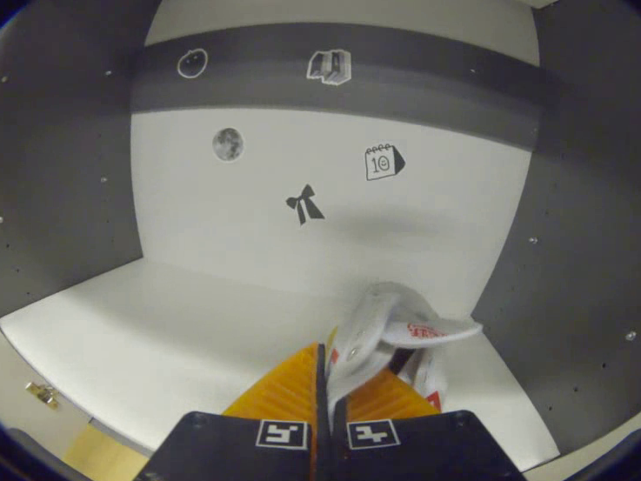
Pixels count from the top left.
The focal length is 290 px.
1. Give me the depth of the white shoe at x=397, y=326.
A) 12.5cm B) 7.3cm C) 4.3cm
A)
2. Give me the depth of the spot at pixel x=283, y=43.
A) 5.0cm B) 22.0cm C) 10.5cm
B)
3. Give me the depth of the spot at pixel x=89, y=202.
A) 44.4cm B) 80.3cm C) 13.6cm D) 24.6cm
D)
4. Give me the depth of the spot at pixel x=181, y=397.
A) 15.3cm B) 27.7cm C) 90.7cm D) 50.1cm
A)
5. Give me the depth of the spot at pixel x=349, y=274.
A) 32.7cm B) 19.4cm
A)
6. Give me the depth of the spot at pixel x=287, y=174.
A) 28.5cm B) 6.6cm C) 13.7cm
A)
